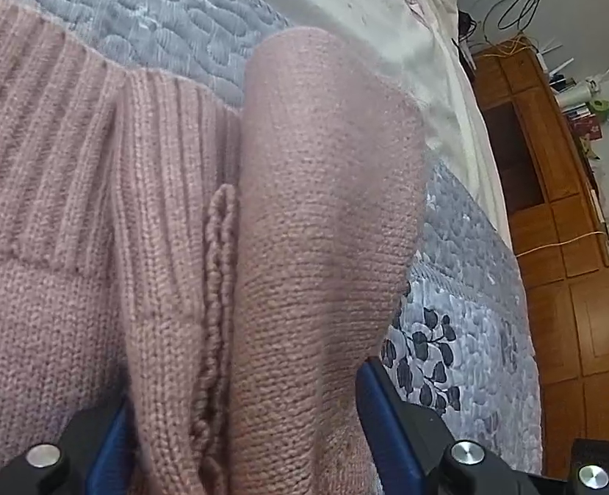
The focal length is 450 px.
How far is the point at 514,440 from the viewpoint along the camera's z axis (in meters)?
0.49

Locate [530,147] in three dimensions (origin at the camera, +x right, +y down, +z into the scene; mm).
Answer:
(973, -420, 1728)

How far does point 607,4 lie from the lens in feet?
5.28

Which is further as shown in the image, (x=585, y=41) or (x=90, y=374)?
(x=585, y=41)

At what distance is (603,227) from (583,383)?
0.60 meters

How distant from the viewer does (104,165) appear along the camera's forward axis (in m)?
0.12

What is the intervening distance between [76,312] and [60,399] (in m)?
0.02

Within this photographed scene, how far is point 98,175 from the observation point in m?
0.12

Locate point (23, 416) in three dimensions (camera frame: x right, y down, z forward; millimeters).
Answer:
(-70, 43, 92)

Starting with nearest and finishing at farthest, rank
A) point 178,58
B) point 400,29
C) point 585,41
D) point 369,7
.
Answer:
1. point 178,58
2. point 369,7
3. point 400,29
4. point 585,41

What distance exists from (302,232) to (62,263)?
0.208 feet

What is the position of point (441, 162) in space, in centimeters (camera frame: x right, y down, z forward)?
(16.0, -9.8, 50.3)

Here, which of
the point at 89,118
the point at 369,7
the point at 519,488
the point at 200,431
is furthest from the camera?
the point at 369,7

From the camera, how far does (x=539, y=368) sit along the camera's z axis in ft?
4.74

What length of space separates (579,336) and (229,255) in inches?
65.63

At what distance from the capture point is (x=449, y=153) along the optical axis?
0.56 m

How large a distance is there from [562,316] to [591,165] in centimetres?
110.2

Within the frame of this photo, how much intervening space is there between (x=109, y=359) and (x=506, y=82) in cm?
217.8

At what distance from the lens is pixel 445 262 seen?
0.41 m

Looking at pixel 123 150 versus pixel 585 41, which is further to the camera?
pixel 585 41

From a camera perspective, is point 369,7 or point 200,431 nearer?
point 200,431

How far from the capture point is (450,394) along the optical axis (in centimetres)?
33.6

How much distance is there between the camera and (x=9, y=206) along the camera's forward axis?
9.8 cm
